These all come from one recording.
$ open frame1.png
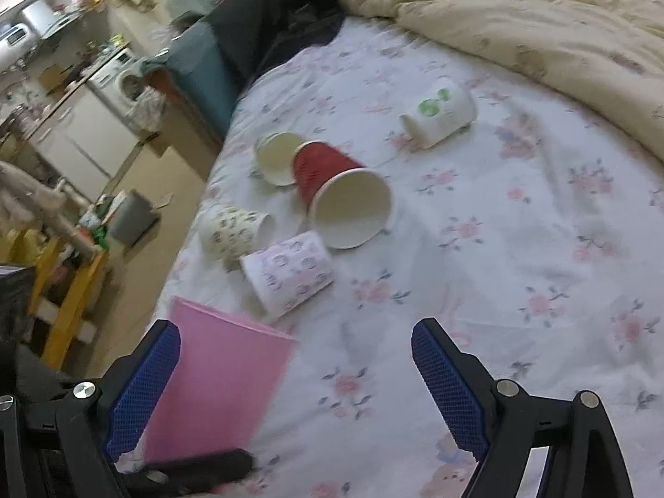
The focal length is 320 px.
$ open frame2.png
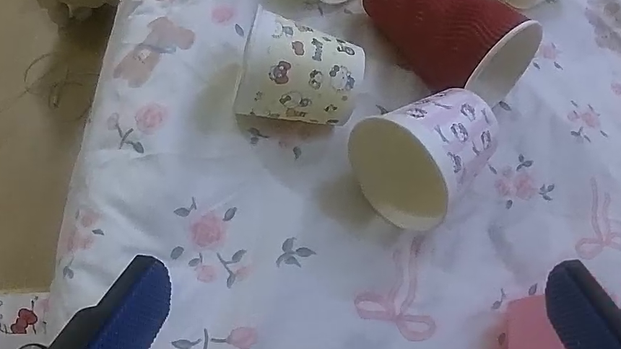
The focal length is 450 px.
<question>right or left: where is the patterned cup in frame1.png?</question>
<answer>Left</answer>
